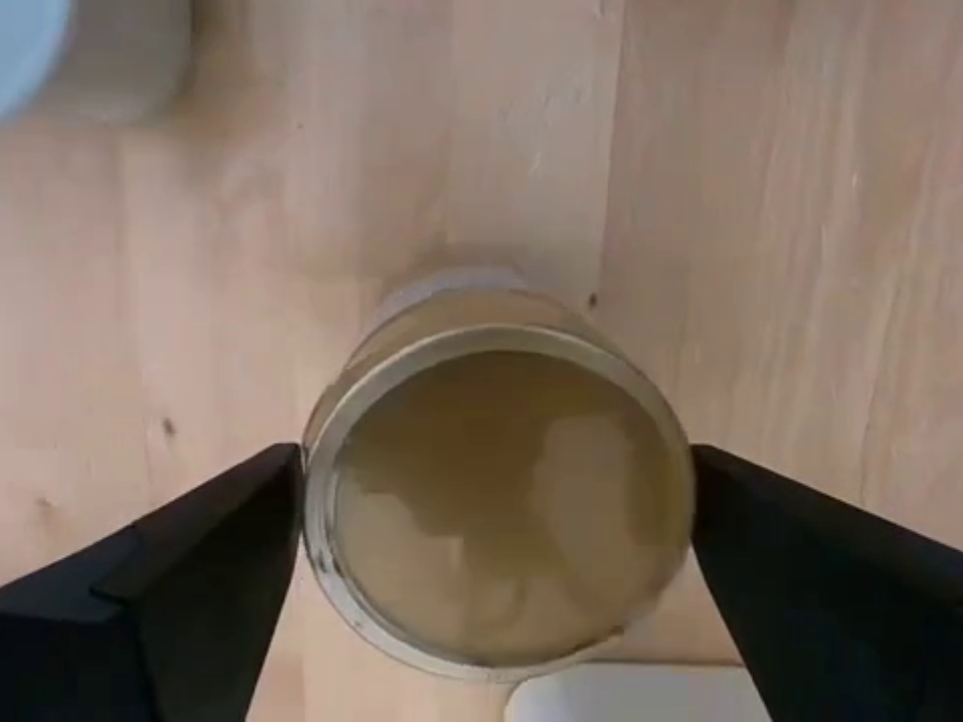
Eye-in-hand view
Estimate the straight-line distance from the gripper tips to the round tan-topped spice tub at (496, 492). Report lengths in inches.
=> 0.6 in
